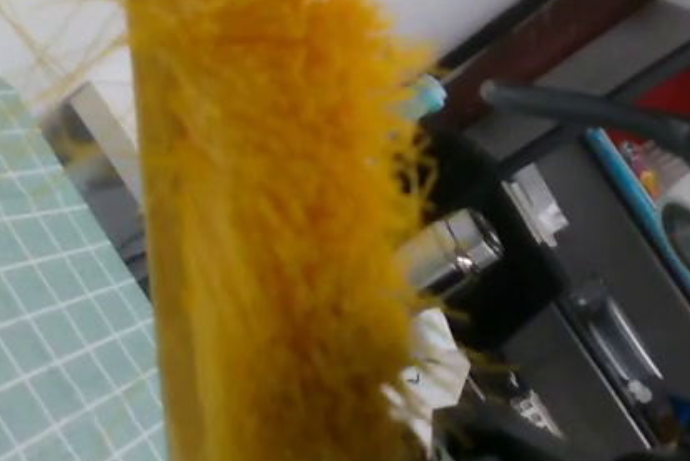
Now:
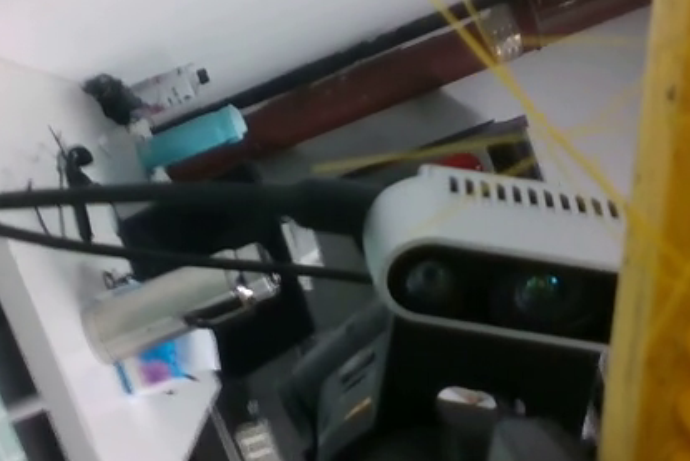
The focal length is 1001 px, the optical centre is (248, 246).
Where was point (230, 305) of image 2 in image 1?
[453, 278]
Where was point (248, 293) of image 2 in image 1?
[468, 262]
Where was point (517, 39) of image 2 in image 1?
out of view
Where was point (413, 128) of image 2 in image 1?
[636, 48]
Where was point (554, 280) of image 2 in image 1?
moved
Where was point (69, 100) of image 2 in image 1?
hidden
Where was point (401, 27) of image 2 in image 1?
out of view
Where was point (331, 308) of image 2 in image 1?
[586, 259]
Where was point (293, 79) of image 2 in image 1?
[492, 30]
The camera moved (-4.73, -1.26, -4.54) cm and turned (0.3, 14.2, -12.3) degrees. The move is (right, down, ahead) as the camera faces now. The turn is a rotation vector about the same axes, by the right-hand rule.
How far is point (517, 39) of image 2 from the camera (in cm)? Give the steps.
Match in image 1: out of view, so can't triangulate
Estimated depth ≈ 276.5 cm
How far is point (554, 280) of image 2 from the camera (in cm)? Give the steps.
Match in image 1: it moved, so can't triangulate
Estimated depth ≈ 21.2 cm
